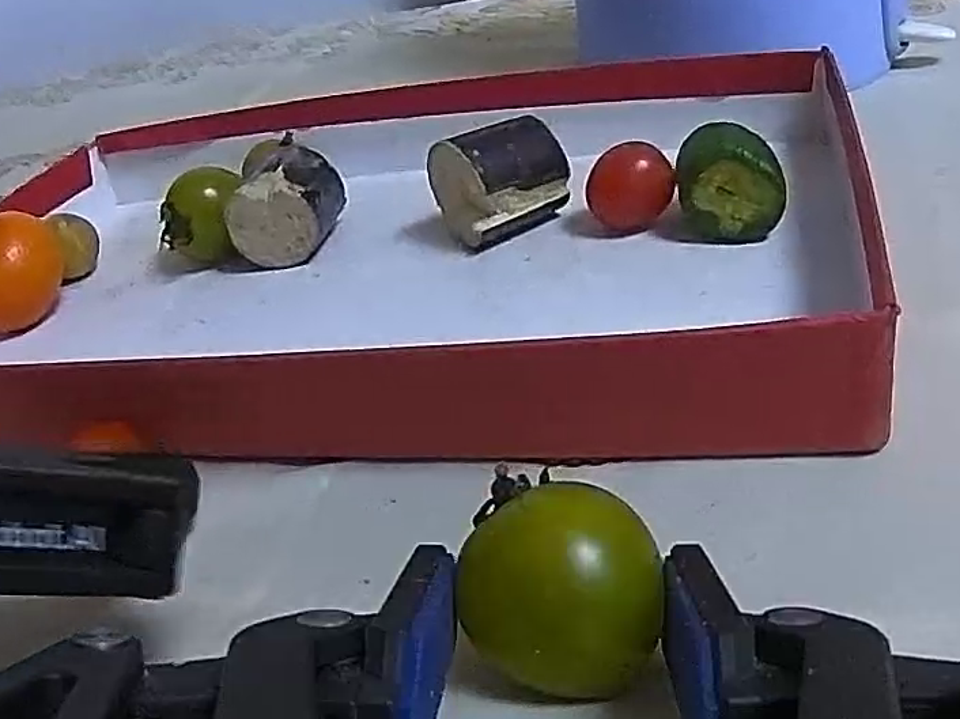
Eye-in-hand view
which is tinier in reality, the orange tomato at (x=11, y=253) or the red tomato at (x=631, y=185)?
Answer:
the red tomato
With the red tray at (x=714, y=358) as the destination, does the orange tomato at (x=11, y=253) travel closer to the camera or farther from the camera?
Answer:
closer
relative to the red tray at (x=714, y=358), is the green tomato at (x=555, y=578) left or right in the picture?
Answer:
left
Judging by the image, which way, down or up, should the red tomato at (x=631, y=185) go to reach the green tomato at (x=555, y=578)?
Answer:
down
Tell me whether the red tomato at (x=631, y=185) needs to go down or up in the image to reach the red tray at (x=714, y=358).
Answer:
down
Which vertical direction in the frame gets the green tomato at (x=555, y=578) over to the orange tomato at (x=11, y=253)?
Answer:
up
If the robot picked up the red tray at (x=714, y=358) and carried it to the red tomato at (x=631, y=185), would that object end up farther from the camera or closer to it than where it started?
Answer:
farther
